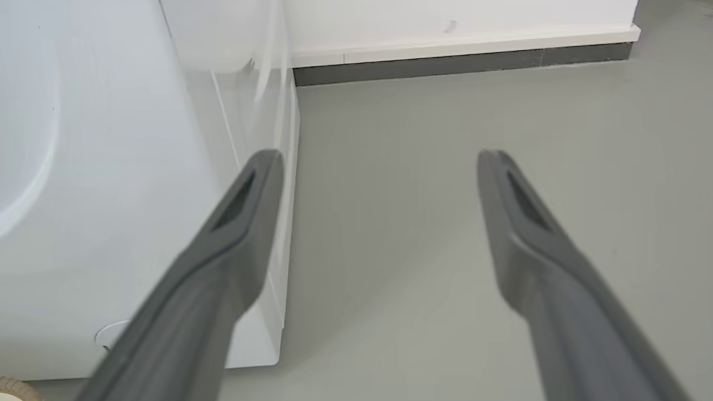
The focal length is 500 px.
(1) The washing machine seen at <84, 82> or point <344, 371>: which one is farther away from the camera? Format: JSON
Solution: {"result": "point <344, 371>"}
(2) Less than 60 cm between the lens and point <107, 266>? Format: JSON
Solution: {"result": true}
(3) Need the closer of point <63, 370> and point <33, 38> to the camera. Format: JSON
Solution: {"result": "point <33, 38>"}
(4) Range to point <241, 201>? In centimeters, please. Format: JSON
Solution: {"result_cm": 9.8}
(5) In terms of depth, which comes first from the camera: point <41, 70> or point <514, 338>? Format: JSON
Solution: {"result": "point <41, 70>"}
